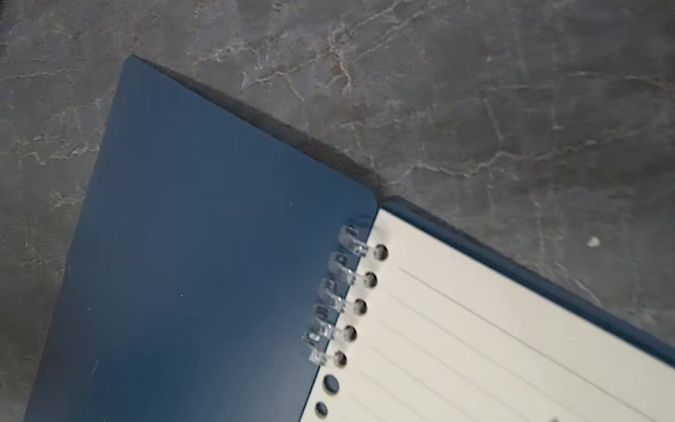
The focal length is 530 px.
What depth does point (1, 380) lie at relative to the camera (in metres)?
0.305

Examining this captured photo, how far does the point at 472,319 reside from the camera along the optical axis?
0.539 feet

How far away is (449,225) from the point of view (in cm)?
16.8

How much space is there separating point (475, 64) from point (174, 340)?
0.163 metres

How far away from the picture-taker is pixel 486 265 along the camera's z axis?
0.162 meters

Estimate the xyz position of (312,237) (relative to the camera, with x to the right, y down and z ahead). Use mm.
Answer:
(-9, 8, 192)

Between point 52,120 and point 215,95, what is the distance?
0.380ft

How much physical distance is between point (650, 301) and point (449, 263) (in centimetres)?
5.4

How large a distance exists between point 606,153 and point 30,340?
0.291 metres

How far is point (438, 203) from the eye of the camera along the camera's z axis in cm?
17.0

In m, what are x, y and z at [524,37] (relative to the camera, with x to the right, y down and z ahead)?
(0.056, -0.049, 0.153)

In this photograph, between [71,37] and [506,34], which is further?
[71,37]

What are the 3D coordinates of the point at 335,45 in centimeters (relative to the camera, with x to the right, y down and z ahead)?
(-0.1, -5.7, 18.6)

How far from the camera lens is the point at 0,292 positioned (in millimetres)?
304

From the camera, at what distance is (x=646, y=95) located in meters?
0.138

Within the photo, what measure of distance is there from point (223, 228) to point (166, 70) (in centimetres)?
7.4

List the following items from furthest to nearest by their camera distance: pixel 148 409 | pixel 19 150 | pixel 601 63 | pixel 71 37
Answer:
pixel 19 150 → pixel 71 37 → pixel 148 409 → pixel 601 63

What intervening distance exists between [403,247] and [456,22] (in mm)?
70

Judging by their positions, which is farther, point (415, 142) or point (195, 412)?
point (195, 412)

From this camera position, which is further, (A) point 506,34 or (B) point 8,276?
(B) point 8,276

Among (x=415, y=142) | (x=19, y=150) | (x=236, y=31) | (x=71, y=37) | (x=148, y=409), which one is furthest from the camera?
(x=19, y=150)

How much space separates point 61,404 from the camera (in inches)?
10.78

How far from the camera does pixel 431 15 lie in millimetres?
167
